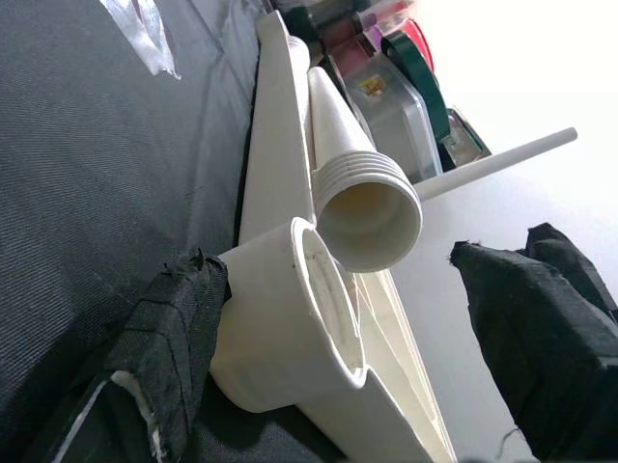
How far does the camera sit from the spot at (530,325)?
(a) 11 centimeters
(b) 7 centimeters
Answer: (b) 7 centimeters
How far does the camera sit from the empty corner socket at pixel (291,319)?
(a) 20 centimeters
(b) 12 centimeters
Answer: (b) 12 centimeters
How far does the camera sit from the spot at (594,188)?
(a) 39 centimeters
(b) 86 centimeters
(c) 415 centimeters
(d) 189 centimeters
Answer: (b) 86 centimeters
